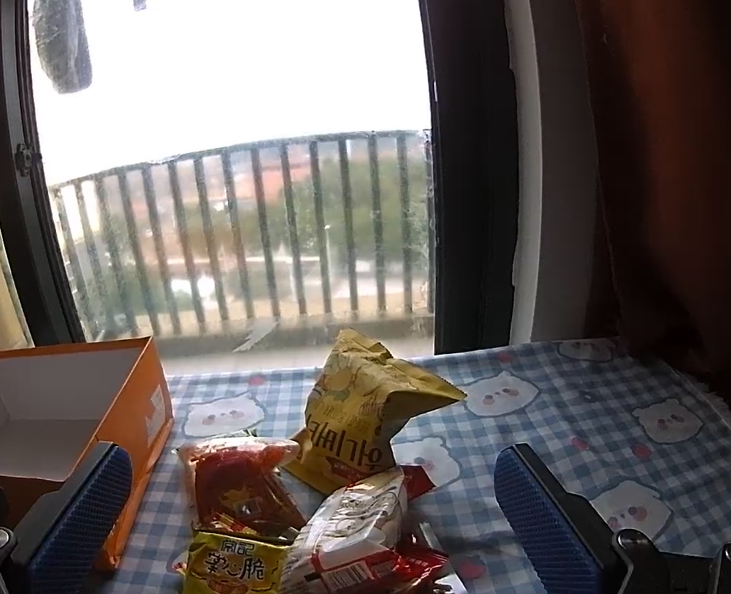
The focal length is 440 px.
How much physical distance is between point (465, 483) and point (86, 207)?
74.3 cm

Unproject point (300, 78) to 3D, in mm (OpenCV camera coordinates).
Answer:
(-94, -351, 630)

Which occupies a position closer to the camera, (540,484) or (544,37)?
(540,484)

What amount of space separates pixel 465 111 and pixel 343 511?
0.58 metres

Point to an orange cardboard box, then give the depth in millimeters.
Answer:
[134, 403], 359 millimeters

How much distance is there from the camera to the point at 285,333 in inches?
31.32

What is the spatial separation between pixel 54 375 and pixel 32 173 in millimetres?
418

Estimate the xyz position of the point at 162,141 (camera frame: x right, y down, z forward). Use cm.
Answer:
(-33.1, -26.5, 64.0)

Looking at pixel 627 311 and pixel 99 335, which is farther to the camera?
pixel 99 335

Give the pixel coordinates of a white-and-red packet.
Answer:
(358, 533)

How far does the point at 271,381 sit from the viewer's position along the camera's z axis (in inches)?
21.80

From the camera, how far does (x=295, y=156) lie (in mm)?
678

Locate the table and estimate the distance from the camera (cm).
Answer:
[634, 473], 35.3 cm

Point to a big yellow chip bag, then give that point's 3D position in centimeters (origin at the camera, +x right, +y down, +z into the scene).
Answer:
[364,411], at (0.0, 9.3, 34.6)

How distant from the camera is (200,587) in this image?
0.24m

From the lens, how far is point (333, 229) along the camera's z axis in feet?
2.40

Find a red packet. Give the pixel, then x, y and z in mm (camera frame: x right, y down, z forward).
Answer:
(244, 485), at (-100, 161, 337)

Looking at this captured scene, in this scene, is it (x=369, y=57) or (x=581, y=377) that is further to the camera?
(x=369, y=57)

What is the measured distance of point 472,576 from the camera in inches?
10.95

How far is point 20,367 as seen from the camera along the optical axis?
423mm

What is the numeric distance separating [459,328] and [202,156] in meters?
0.53

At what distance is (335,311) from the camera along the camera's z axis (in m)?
0.79

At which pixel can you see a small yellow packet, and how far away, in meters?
(230,576), 0.245 meters
